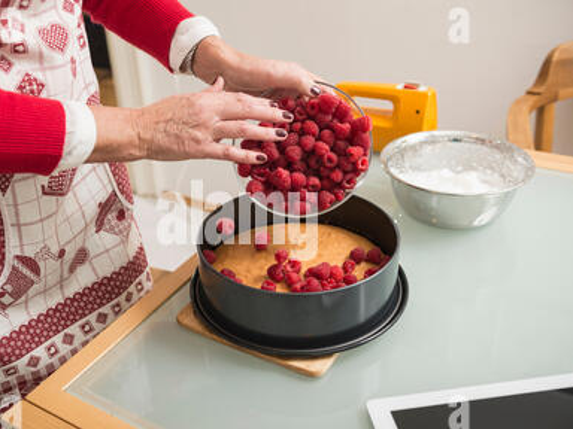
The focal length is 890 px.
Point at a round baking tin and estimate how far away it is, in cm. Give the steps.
Location: (306, 344)
Endpoints: (209, 326), (393, 325)
Size in the image = √((393 − 209)² + (326 − 325)²) = 184 px
True size ≈ 21.0 cm
Distance = focal length × true size ÷ size in the image = 890 × 21.0 ÷ 184 = 101.6 cm
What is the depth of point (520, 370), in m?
0.988
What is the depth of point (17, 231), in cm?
115.7
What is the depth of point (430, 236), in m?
1.216
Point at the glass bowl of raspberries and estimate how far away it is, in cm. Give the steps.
Location: (311, 157)
Endpoints: (261, 206), (360, 107)
Size in the image = √((360 − 261)² + (206 − 107)²) = 140 px
True size ≈ 16.3 cm
Distance = focal length × true size ÷ size in the image = 890 × 16.3 ÷ 140 = 103.6 cm
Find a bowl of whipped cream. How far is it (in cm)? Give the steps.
Location: (455, 176)
Endpoints: (387, 173), (528, 179)
Size in the image = √((528 − 387)² + (179 − 173)²) = 141 px
True size ≈ 19.5 cm
Distance = focal length × true size ÷ size in the image = 890 × 19.5 ÷ 141 = 123.1 cm
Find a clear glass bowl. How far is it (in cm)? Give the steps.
Location: (346, 192)
Endpoints: (275, 213), (363, 110)
Size in the image = √((363 − 275)² + (213 − 110)²) = 135 px
True size ≈ 16.6 cm
Distance = focal length × true size ÷ size in the image = 890 × 16.6 ÷ 135 = 109.4 cm
